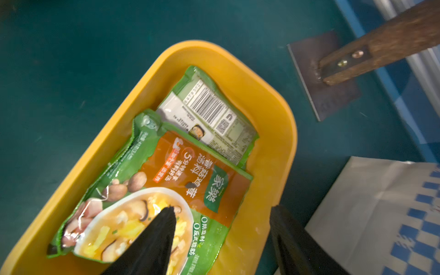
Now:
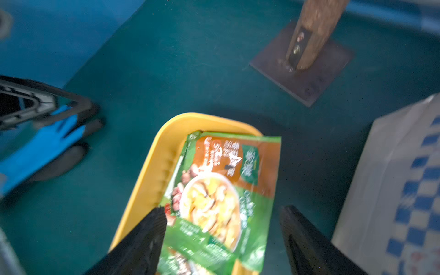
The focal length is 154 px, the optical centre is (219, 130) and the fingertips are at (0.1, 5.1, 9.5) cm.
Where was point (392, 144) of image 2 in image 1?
[379, 185]
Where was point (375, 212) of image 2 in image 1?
[365, 238]
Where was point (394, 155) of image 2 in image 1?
[384, 196]
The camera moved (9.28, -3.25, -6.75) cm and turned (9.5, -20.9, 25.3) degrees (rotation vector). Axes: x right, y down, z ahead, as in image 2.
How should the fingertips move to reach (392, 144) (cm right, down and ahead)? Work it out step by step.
Same point in image 1: (379, 185)
Lens distortion: small
With the camera's turn undone = (379, 185) rotated by (-9.5, 20.9, -25.3) degrees = (632, 110)
Disparity in x = 632 - 392 = 240 px
Pixels from centre = 632 - 219 = 413 px
Depth = (focal length * move right - pixels from centre * move ahead) / disparity = (154 * 9.28 - 413 * (-6.75)) / 240 = (1429.12 - (-2787.75)) / 240 = 4216.87 / 240 = 17.6 cm
Right of the camera = (x - centre x) * depth / focal length = (392 - 219) * 17.6 / 154 = 19.8 cm
Down from the camera = (y - centre y) * depth / focal length = (144 - 130) * 17.6 / 154 = 1.6 cm
Offset = (right, down, depth) - fingertips = (19.8, 1.6, 17.6) - (0.1, 5.1, 9.5) = (19.7, -3.5, 8.1) cm
Between the fingers? no
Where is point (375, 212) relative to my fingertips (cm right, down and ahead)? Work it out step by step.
Same point in image 1: (365, 238)
Lens distortion: small
With the camera's turn undone = (365, 238) rotated by (-9.5, 20.9, -25.3) degrees = (698, 223)
Disparity in x = 698 - 375 = 323 px
Pixels from centre = 698 - 219 = 479 px
Depth = (focal length * move right - pixels from centre * move ahead) / disparity = (154 * 9.28 - 479 * (-6.75)) / 323 = (1429.12 - (-3233.25)) / 323 = 4662.37 / 323 = 14.4 cm
Right of the camera ≈ 14.6 cm
Down from the camera ≈ 7.2 cm
Offset = (right, down, depth) - fingertips = (14.6, 7.2, 14.4) - (0.1, 5.1, 9.5) = (14.5, 2.1, 4.9) cm
Between the fingers? no
